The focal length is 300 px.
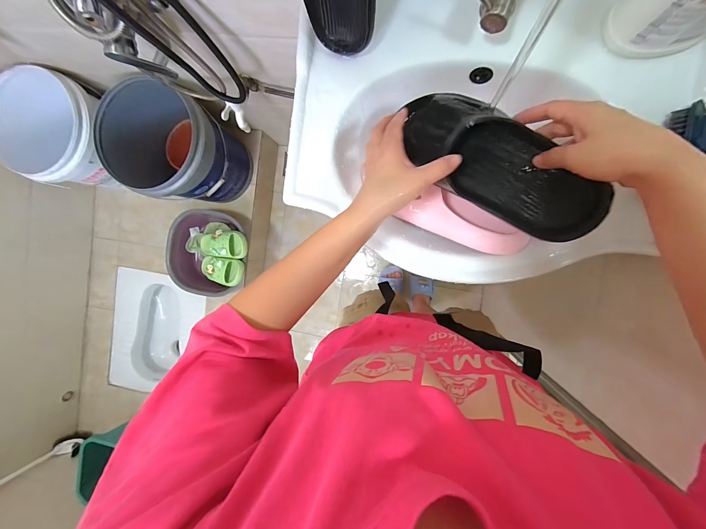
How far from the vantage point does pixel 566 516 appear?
142 mm

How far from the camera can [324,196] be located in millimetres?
433

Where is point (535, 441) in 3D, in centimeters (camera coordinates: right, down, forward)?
(11.0, 10.7, 18.0)

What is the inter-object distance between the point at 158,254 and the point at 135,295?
0.22m

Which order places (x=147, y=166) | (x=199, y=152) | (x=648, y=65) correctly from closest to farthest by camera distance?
1. (x=648, y=65)
2. (x=199, y=152)
3. (x=147, y=166)

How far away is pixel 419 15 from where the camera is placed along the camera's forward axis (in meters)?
0.39

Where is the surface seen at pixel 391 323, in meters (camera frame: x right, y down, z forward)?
(0.052, 0.079, 0.401)

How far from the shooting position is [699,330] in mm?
234

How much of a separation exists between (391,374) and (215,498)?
0.453ft

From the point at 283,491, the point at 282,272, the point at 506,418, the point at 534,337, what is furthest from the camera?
the point at 534,337

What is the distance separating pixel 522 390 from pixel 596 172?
192 mm

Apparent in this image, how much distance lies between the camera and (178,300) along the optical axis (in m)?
1.41

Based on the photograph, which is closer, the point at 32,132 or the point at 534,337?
the point at 534,337

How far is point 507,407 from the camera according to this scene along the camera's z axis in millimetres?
219

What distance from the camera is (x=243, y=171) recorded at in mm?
1093

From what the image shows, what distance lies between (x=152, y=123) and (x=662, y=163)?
4.221 ft

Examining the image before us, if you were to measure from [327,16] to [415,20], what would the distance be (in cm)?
11.6

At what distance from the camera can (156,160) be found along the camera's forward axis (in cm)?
105.0

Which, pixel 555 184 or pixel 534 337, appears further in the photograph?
pixel 534 337

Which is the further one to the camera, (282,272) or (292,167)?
(292,167)

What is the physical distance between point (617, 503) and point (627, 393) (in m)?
0.45

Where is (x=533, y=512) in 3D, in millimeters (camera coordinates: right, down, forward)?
(88, 121, 145)

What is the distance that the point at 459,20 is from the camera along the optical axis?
1.244ft
